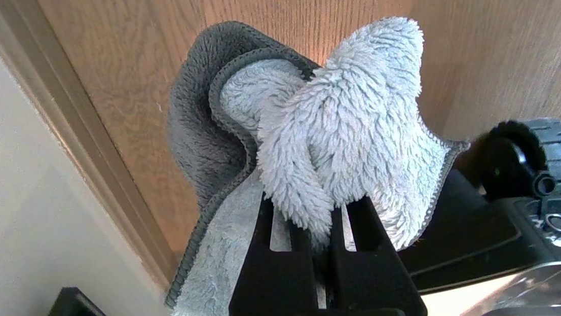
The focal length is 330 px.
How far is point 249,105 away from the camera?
118 mm

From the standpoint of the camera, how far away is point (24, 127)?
352 mm

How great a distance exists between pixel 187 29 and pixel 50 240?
29.7cm

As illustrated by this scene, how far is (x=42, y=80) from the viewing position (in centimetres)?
36.1

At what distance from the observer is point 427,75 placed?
444mm

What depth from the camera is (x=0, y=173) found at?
0.322 m

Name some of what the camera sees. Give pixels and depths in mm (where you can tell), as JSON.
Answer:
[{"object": "cloth", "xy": [341, 111]}, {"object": "floor", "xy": [463, 40], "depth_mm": 413}, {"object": "brown baseboard", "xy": [83, 132], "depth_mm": 424}]

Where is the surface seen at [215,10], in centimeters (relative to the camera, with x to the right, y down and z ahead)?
(-7.5, -16.7, 38.0)

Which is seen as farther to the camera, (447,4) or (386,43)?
(447,4)

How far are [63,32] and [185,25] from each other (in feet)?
0.464

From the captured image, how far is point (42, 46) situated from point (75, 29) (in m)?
0.041

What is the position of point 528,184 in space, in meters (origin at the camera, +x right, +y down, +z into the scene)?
(0.306, 0.033, 0.403)

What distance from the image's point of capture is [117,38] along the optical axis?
394 millimetres

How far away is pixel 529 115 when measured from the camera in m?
0.491

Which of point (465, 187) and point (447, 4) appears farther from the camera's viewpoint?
point (465, 187)

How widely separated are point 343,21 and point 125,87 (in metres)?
0.290

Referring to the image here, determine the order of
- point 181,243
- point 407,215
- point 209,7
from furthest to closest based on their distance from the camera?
point 181,243
point 209,7
point 407,215

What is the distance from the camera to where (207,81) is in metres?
0.127
